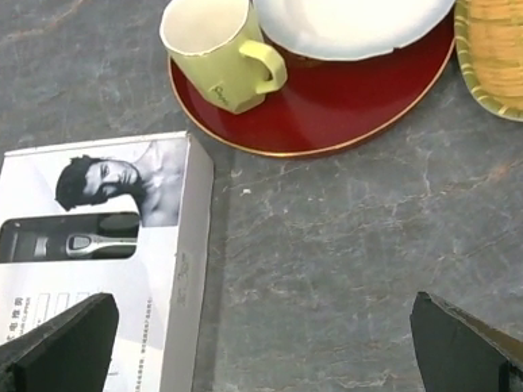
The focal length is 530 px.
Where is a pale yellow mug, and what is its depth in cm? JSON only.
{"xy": [210, 25], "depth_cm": 45.6}
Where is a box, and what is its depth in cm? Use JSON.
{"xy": [99, 216], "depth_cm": 47.7}
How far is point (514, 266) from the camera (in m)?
0.43
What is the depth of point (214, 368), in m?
0.47
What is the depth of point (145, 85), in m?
0.60
